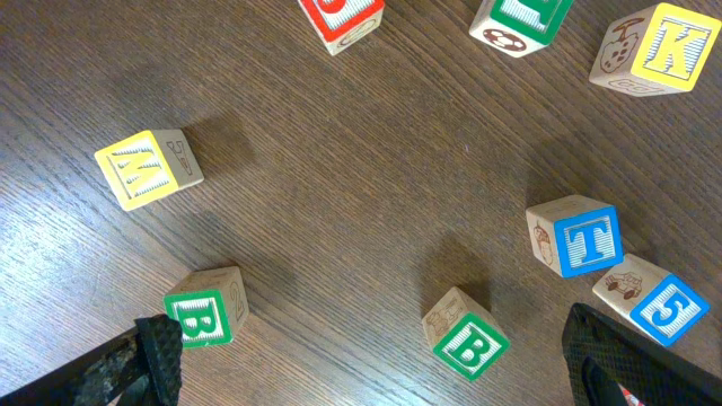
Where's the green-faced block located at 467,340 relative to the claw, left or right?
right
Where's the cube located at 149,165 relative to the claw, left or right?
left
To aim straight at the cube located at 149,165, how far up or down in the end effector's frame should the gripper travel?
A correction of 1.4 centimeters up.
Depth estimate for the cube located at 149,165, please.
16.8 centimeters.
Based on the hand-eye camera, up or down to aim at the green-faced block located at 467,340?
Needs to go down.
